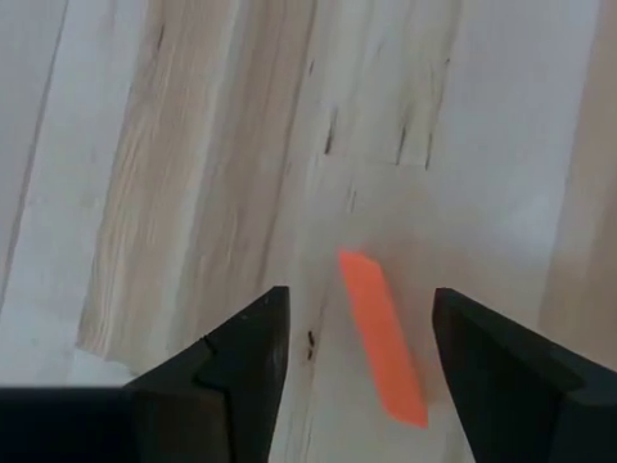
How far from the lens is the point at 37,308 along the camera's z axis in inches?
7.31

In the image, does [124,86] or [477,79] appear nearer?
[477,79]

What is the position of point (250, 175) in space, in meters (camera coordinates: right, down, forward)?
(-0.023, -0.022, 0.163)

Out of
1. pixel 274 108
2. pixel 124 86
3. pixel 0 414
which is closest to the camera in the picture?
pixel 0 414

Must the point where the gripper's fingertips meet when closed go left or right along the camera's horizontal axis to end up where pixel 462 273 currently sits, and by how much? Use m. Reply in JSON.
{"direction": "right", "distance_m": 0.038}

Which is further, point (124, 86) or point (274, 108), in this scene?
point (124, 86)

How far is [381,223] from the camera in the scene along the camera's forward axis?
0.148 metres

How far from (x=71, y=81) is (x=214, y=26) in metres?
0.072

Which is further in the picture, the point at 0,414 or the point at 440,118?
the point at 440,118

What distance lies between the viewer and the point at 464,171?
0.141 meters

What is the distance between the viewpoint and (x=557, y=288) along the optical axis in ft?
0.430

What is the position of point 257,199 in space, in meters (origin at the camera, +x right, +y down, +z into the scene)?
(-0.019, -0.012, 0.161)

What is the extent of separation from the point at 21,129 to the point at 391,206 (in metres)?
0.174

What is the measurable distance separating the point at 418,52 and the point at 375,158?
0.136 ft

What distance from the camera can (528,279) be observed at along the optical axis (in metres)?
0.133

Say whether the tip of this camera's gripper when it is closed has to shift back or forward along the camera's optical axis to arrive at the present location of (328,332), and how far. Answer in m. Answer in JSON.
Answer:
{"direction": "forward", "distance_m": 0.041}

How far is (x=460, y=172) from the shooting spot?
0.465 ft

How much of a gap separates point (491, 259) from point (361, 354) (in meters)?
0.055

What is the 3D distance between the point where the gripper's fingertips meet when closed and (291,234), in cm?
5.5

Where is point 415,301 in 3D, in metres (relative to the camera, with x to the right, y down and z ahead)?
(0.037, 0.024, 0.142)

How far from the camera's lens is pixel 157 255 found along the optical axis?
171mm

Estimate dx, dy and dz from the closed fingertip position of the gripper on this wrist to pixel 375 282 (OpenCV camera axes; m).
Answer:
(0.010, -0.001, 0.038)

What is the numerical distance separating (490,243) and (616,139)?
2.02 inches

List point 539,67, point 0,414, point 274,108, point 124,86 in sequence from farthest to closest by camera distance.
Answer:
point 124,86 → point 274,108 → point 539,67 → point 0,414

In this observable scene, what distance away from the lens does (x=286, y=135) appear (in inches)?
6.31

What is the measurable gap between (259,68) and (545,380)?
0.147 m

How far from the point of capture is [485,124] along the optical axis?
0.141 m
